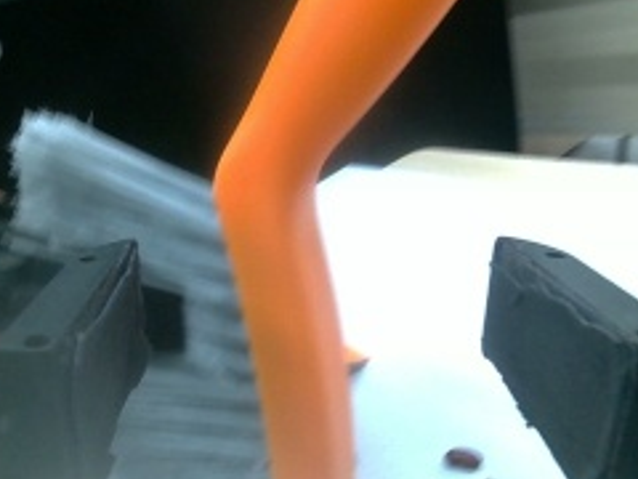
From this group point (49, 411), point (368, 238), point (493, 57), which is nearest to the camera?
point (49, 411)

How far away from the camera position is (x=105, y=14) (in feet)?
3.37

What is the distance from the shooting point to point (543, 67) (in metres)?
1.49

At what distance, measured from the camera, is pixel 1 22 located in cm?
93.2

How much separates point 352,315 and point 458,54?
0.99 metres

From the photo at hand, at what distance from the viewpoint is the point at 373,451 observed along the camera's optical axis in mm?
271

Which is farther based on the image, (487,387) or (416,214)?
(416,214)

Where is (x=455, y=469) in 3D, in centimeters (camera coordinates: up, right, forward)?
(-9.8, 5.7, 25.0)

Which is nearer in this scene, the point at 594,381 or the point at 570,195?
the point at 594,381

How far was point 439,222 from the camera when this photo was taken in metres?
0.46

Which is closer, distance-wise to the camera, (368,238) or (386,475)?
(386,475)

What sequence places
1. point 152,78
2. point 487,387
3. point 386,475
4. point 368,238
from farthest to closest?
point 152,78
point 368,238
point 487,387
point 386,475

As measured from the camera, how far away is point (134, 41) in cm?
106.4

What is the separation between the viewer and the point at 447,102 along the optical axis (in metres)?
1.25

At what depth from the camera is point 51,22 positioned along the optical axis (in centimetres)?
97.8

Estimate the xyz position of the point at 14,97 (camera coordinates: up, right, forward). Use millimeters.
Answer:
(250, -534, 964)

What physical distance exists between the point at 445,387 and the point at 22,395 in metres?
0.26

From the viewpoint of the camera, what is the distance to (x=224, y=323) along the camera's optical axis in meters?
0.15

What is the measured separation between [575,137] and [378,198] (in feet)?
3.81

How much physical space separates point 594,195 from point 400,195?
15.2 cm

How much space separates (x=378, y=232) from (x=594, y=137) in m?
1.21

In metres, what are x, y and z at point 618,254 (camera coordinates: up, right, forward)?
(-0.009, 0.175, 0.357)
